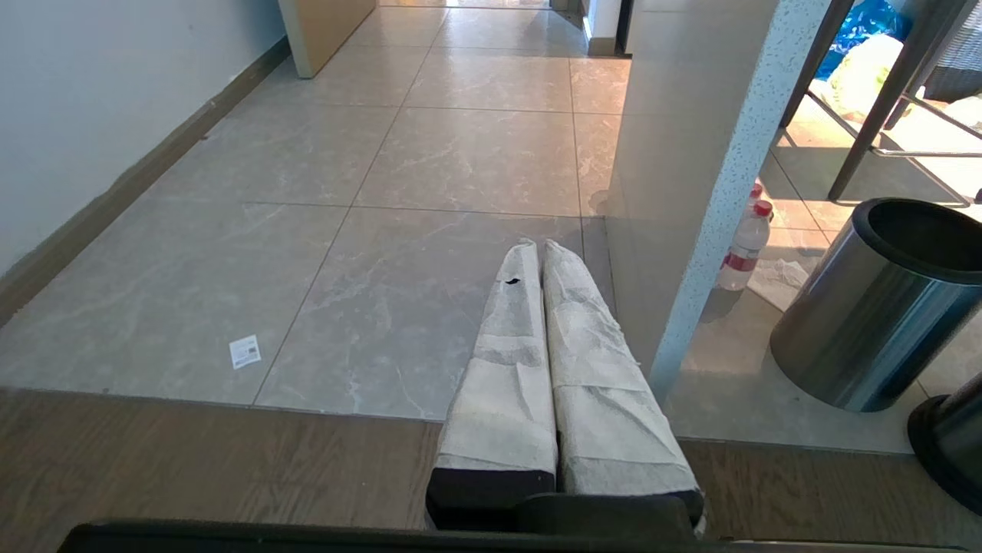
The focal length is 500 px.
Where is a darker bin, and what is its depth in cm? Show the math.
Position in the image: (888, 298)
Opposite edges: (821, 399), (950, 209)
Apparent span = √((950 - 821)² + (399 - 209)²) = 230 px
Real span ≈ 37.2 cm
Depth = focal length × real span / apparent span = 500 × 37.2 / 230 = 80.9 cm
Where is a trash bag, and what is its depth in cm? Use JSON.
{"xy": [864, 25], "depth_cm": 188.5}
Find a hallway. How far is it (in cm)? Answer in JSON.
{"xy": [318, 236], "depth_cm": 124.5}
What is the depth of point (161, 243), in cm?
122.6
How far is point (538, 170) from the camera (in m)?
1.473
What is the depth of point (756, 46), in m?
0.443
